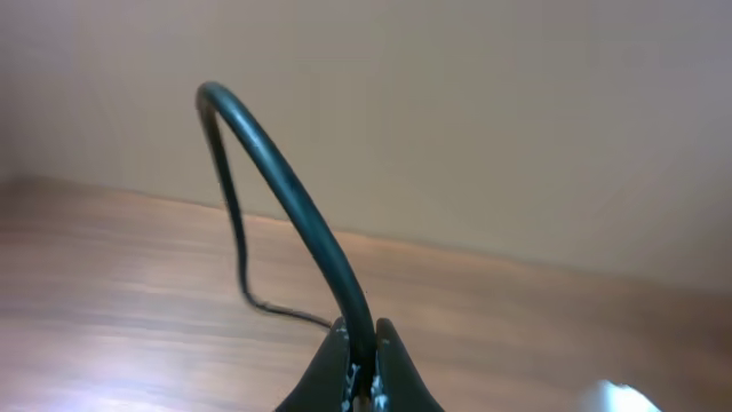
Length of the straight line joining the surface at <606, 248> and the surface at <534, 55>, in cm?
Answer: 38.8 cm
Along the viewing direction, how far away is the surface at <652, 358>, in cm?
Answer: 57.7 cm
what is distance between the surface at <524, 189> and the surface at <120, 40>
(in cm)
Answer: 63.9 cm
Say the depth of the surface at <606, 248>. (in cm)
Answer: 65.5 cm
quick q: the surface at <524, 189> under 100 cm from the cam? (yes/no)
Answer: Yes
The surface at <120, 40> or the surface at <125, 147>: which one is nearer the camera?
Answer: The surface at <120, 40>
